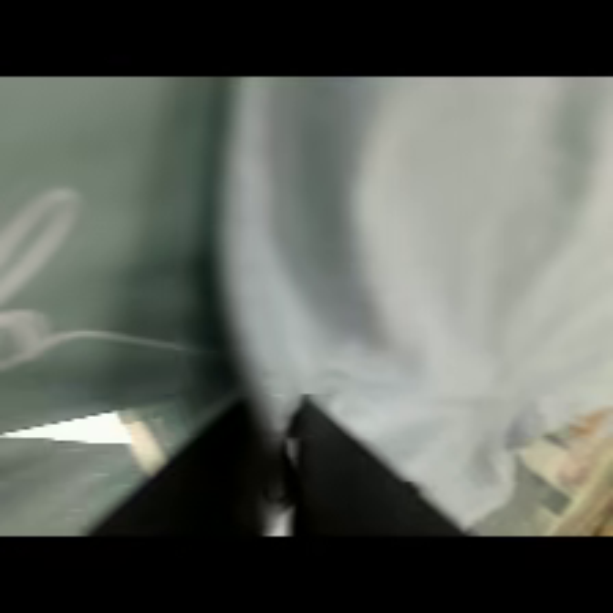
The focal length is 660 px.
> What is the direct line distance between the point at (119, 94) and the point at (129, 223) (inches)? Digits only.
1.0
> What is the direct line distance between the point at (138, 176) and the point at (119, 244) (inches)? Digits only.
0.5
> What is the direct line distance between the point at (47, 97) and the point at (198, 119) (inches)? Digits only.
1.2
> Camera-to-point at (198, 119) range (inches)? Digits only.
5.0
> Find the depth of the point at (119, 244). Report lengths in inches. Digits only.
5.1
